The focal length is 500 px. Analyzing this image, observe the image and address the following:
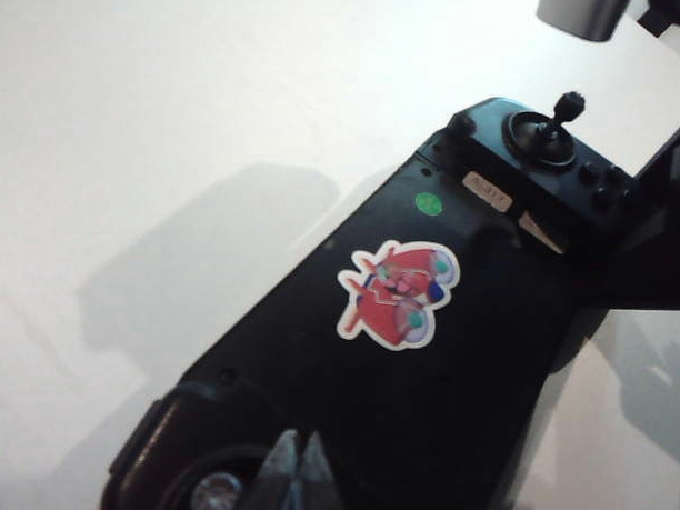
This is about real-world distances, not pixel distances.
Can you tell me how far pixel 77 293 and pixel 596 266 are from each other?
0.566 feet

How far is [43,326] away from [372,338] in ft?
0.30

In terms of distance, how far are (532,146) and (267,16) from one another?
0.14 meters

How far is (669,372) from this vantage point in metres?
0.22

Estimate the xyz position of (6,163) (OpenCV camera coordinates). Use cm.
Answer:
(-10.6, -2.9, 16.2)

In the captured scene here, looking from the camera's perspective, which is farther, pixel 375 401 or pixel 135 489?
pixel 375 401

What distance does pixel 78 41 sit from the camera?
0.20m

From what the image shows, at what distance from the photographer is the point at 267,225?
0.607ft

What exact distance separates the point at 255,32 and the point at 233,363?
0.557 feet

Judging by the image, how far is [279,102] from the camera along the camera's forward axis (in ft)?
0.72

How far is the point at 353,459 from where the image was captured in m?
0.12

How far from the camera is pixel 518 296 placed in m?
0.16

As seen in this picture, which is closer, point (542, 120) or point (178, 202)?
point (178, 202)

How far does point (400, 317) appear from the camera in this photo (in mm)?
146

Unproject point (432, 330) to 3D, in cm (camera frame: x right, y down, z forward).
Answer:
(2.7, 2.2, 14.7)

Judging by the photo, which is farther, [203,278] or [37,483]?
[203,278]

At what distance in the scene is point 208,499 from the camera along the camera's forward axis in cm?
10.1
